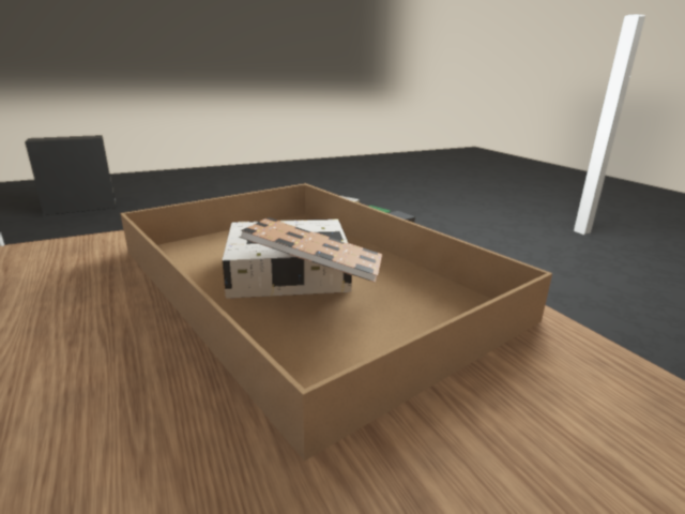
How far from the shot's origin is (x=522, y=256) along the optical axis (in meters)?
2.743

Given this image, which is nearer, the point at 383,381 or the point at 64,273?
the point at 383,381

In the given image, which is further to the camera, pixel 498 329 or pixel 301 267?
pixel 301 267

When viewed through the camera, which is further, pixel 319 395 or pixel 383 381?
pixel 383 381

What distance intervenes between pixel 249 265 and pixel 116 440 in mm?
293

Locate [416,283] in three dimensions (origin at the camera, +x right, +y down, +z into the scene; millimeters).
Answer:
(122, 43, 721)

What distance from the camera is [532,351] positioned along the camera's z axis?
0.556 m

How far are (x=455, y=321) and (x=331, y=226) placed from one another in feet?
1.170

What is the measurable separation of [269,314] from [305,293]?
0.251ft

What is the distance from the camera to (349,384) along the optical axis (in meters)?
0.400

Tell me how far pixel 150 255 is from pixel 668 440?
0.691 metres

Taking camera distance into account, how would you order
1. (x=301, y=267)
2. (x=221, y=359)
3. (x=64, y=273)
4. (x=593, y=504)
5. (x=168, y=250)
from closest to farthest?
(x=593, y=504), (x=221, y=359), (x=301, y=267), (x=64, y=273), (x=168, y=250)

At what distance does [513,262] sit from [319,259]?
28.3 centimetres

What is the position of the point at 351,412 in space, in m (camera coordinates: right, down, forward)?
(0.009, 0.147, 0.416)

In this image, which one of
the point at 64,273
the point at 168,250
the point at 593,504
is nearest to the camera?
the point at 593,504

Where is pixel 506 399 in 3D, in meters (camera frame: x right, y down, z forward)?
(0.176, 0.153, 0.474)

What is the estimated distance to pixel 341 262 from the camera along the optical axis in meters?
0.563

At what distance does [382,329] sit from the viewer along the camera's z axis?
0.592m

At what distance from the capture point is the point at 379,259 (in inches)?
25.23

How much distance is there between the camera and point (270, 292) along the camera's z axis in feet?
2.195

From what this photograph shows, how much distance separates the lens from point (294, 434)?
0.398 metres

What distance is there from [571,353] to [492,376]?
0.400 ft

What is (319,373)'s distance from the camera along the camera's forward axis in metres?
0.505
